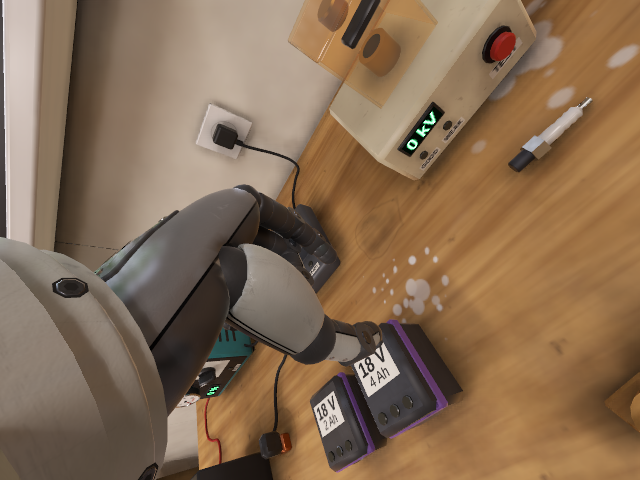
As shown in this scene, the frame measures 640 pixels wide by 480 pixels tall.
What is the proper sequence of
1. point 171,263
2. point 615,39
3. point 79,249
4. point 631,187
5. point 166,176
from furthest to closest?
point 79,249 → point 166,176 → point 615,39 → point 631,187 → point 171,263

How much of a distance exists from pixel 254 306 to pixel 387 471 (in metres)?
0.373

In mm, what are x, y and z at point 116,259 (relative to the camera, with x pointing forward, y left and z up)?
(64, 47, -5)

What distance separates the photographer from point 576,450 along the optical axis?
209mm

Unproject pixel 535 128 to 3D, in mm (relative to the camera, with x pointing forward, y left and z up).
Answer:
(270, -212, 110)

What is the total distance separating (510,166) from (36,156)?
1.830 ft

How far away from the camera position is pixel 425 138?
30.7 centimetres

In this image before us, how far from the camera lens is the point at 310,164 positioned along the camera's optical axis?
0.591 meters

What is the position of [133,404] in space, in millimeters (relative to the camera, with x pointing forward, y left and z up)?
(39, 26, -23)

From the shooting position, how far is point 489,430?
0.255 metres

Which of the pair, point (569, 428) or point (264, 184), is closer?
point (569, 428)

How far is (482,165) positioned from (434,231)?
0.289 feet

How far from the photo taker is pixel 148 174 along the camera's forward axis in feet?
1.803

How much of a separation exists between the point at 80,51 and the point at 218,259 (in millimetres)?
538

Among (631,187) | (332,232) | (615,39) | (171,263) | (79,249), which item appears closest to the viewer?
(171,263)

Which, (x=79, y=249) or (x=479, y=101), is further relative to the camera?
(x=79, y=249)

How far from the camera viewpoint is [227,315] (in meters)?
0.077

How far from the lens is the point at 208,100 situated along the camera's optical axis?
0.499 metres

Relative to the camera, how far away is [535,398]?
0.234 m

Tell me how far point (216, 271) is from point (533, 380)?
29.2cm

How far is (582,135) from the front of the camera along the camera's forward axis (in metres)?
0.240

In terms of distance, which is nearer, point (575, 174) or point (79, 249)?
point (575, 174)

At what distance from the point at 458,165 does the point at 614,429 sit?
26.3cm
